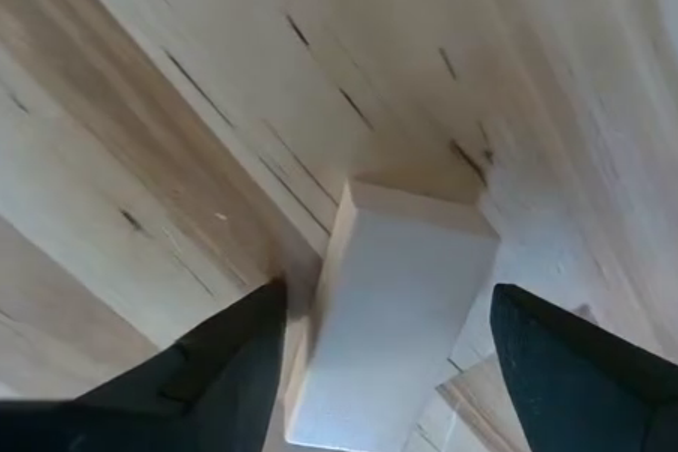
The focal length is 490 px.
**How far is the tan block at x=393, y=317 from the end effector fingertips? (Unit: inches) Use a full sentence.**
Measured at the fingertips, my distance to the tan block at x=393, y=317 is 0.7 in.

